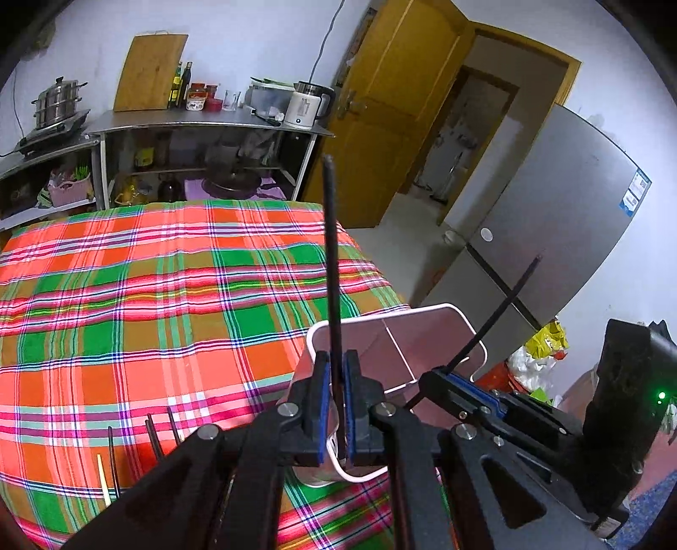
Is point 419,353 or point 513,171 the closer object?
point 419,353

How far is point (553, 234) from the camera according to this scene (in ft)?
2.226

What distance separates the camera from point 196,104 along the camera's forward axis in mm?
895

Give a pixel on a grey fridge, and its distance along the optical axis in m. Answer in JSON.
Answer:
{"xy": [550, 236], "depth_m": 0.690}

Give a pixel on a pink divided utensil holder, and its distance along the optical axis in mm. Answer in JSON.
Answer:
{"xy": [428, 334], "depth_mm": 226}

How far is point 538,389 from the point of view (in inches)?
32.93

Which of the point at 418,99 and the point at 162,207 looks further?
the point at 418,99

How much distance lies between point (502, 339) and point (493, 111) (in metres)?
2.796

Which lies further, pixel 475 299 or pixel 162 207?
pixel 475 299

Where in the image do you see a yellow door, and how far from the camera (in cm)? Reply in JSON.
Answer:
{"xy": [393, 105], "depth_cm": 124.0}

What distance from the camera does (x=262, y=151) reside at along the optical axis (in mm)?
1307

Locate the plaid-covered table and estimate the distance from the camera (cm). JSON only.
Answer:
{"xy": [148, 296], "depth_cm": 25.3}

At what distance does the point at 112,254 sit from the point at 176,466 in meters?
0.379

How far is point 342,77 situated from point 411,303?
59.50 inches

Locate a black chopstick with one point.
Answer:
[331,253]

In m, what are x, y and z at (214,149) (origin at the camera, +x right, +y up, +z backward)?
(-0.647, 0.763, -1.149)

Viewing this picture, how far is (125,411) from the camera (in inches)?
6.56

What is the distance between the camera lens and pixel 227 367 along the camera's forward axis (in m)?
0.246

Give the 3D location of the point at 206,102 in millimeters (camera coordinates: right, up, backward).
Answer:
(-641, 945, -934)

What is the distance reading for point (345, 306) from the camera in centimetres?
36.3

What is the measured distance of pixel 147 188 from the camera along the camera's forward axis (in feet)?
3.541

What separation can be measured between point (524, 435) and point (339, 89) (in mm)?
1614
